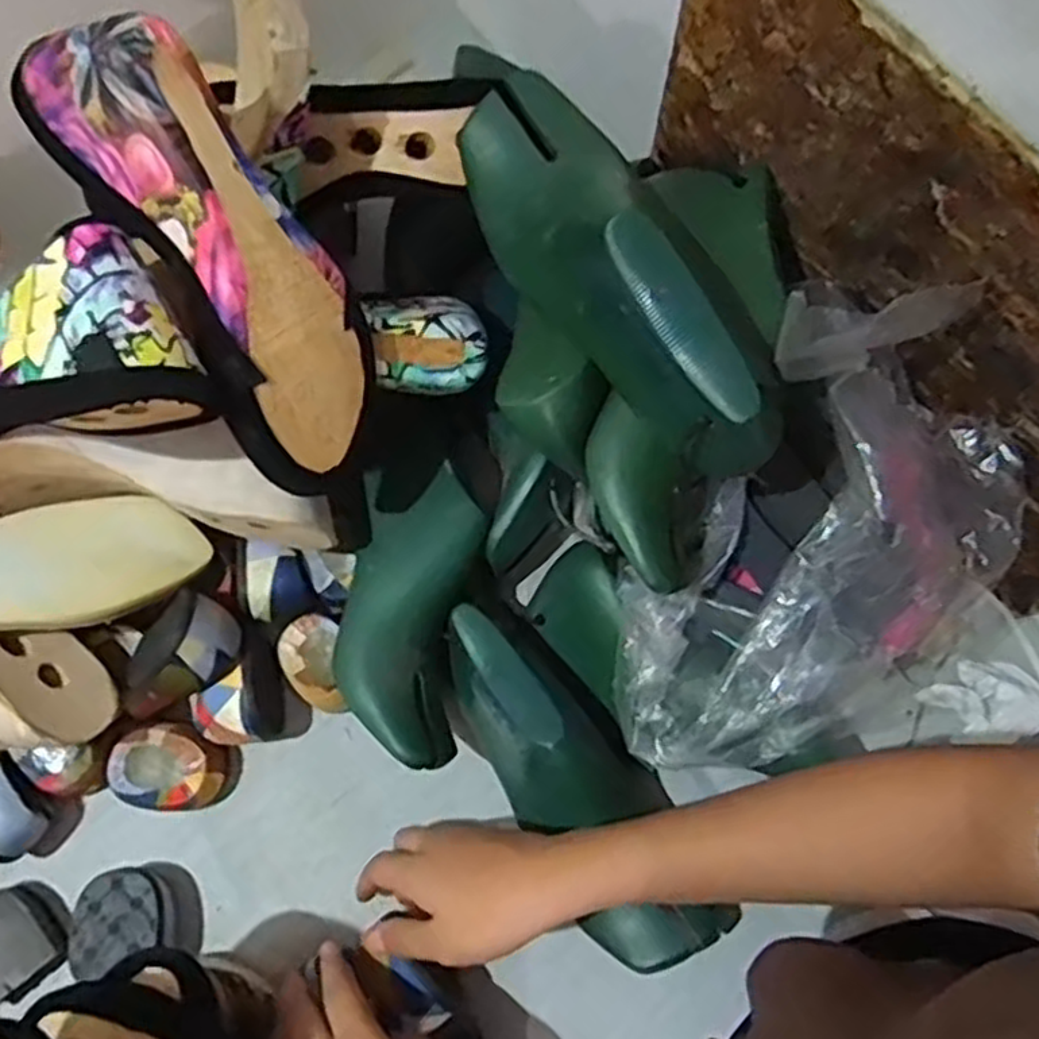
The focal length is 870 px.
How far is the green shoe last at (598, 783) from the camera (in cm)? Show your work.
Opposite edges: (467, 602), (685, 960)
Physical size ≈ 23.7 cm
Size in pixels = √((685 − 467)² + (960 − 602)²) = 419 px
Distance = focal length × physical size ÷ size in pixels = 870 × 23.7 ÷ 419 = 49.2 cm
